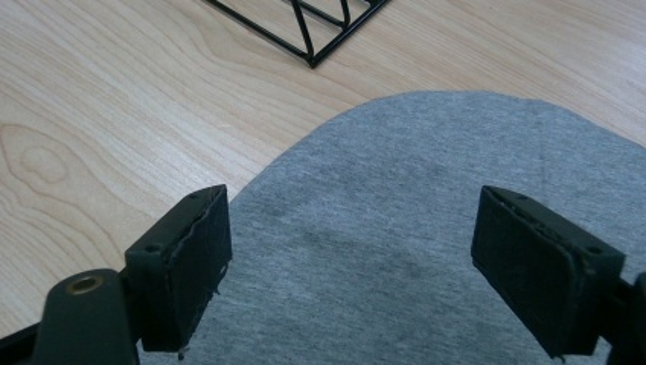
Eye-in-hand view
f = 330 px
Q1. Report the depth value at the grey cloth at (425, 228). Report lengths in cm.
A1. 13.6 cm

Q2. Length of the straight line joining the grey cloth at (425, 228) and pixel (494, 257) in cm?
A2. 4.9 cm

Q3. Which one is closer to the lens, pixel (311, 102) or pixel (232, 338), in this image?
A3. Pixel (232, 338)

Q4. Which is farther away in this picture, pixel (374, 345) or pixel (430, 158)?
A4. Pixel (430, 158)

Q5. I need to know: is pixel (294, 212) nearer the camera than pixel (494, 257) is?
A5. No

